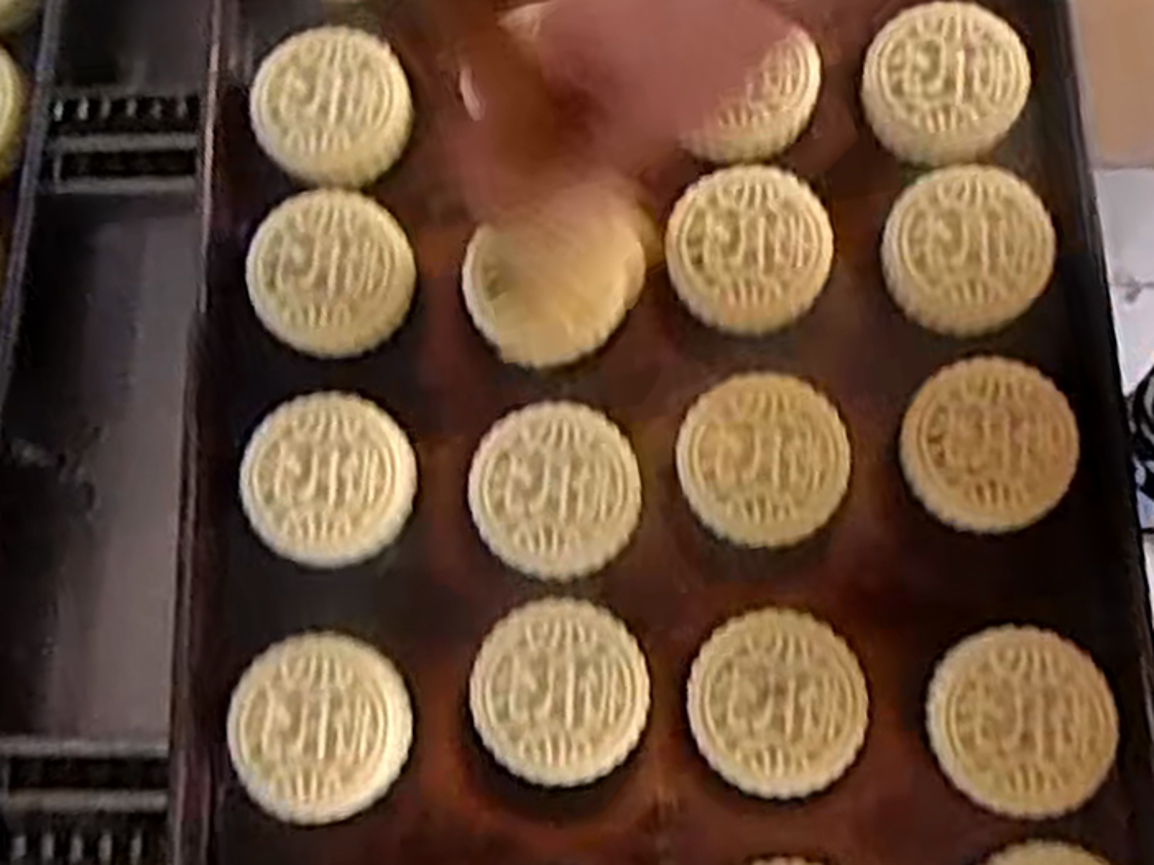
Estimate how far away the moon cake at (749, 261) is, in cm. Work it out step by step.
Opposite edges: (663, 251), (835, 251)
Actual size ~ 7.6 cm
Apparent size = 835 - 663 = 172 px
Focal length ~ 1230 px
Distance from the camera = focal length * actual size / apparent size = 1230 * 7.6 / 172 = 54.3 cm
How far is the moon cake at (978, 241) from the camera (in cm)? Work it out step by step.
Opposite edges: (879, 251), (1056, 251)
Actual size ~ 7.7 cm
Apparent size = 1056 - 879 = 177 px
Distance from the camera = focal length * actual size / apparent size = 1230 * 7.7 / 177 = 53.5 cm
